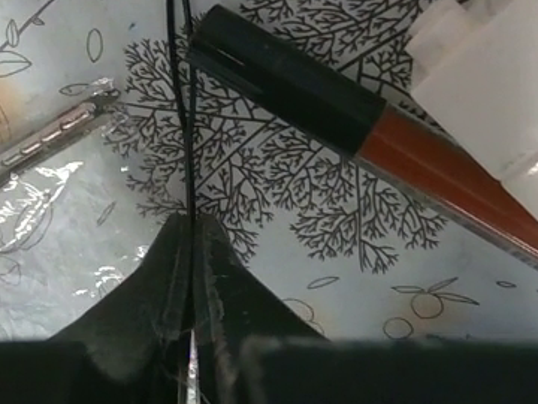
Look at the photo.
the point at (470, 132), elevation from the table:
1.2 in
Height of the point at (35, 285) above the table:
0.0 in
